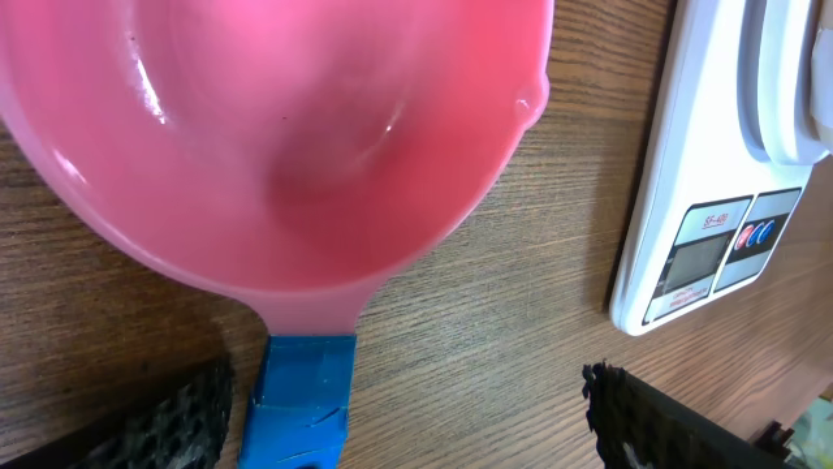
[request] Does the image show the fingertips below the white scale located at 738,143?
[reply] yes
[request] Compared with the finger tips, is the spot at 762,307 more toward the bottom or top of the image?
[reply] top
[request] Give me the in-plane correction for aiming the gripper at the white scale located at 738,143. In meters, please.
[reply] right by 0.130 m and up by 0.032 m
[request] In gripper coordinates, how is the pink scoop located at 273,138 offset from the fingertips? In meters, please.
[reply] left by 0.028 m, up by 0.052 m and forward by 0.015 m
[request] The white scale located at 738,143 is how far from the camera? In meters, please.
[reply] 0.168 m
